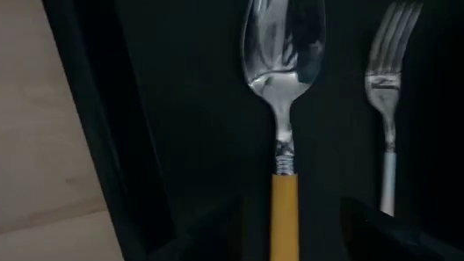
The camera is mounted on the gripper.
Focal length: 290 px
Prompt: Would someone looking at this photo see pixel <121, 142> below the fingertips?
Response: no

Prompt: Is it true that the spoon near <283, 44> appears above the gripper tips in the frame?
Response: yes

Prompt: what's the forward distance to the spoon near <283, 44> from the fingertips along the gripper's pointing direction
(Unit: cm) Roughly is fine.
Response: 5

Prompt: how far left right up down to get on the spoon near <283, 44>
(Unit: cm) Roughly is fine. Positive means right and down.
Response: [0, -6]

